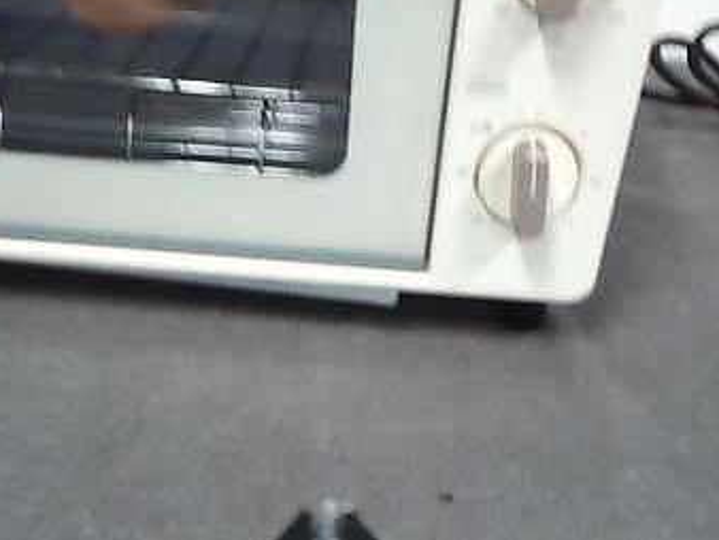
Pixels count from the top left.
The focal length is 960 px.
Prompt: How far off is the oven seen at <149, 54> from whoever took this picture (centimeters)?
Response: 34.4 cm.

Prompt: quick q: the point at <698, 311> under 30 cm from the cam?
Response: No.

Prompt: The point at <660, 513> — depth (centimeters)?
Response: 31.8 cm.

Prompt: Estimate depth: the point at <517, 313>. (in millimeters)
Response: 406 mm.

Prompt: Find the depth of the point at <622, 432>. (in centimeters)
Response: 35.4 cm.

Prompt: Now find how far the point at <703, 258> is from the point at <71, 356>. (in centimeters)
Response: 30.7 cm.

